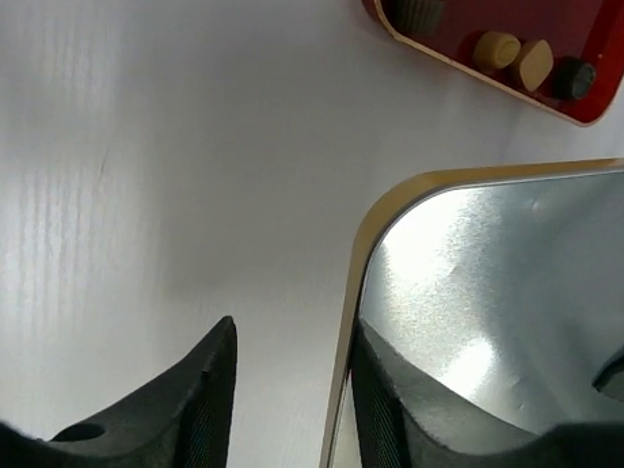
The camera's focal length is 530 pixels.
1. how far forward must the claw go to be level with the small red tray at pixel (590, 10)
28 centimetres from the fingertips.
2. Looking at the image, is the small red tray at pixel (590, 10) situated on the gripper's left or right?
The small red tray at pixel (590, 10)? right.
